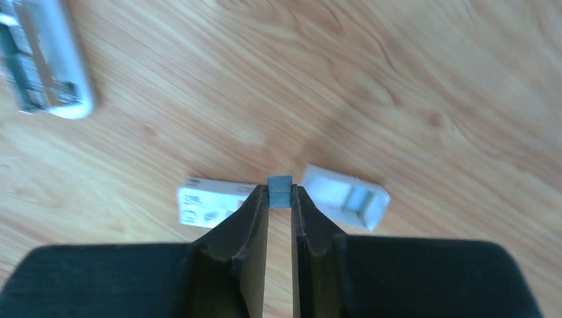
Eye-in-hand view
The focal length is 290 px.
Range to the point at (63, 163)?
a. 6.3 cm
b. 20.0 cm
c. 11.2 cm
=> b
i need the depth for the point at (118, 185)
a. 66.3 cm
b. 36.9 cm
c. 20.5 cm
d. 119.2 cm
=> c
Estimate the distance between the camera and the point at (177, 159).
a. 11.2 cm
b. 19.5 cm
=> b
Pick the nearer of the point at (544, 182) and the point at (529, 271).
a. the point at (544, 182)
b. the point at (529, 271)
=> a
Estimate depth: the point at (456, 209).
a. 20.1 cm
b. 8.2 cm
c. 31.5 cm
d. 12.8 cm
=> a
Looking at this photo, what's the depth of the point at (529, 256)?
a. 21.5 cm
b. 3.6 cm
c. 6.5 cm
d. 11.8 cm
=> a
